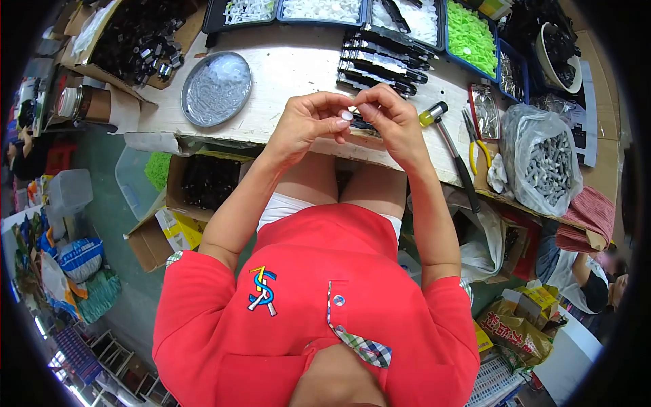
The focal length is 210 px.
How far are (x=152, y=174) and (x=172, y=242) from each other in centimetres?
56.2

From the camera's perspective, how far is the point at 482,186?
0.337 m

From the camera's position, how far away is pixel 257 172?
248mm

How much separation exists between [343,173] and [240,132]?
30.7 centimetres

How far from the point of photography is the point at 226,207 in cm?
27.8

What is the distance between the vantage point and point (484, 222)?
0.450 meters

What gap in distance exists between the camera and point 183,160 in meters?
0.684

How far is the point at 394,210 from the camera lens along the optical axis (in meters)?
0.465

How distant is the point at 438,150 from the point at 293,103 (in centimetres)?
27.3

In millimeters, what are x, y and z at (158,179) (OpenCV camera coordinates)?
(-921, -101, 942)

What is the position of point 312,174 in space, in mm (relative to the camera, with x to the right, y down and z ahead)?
(-15, -52, 482)

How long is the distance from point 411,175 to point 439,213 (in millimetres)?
72

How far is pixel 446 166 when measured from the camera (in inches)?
13.30

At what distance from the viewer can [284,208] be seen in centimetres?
45.8

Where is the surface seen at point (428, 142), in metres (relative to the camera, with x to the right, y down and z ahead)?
(0.197, -0.098, 0.330)

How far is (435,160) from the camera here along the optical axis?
33.7 centimetres

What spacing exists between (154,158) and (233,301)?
3.776ft

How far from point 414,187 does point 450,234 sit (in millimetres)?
99
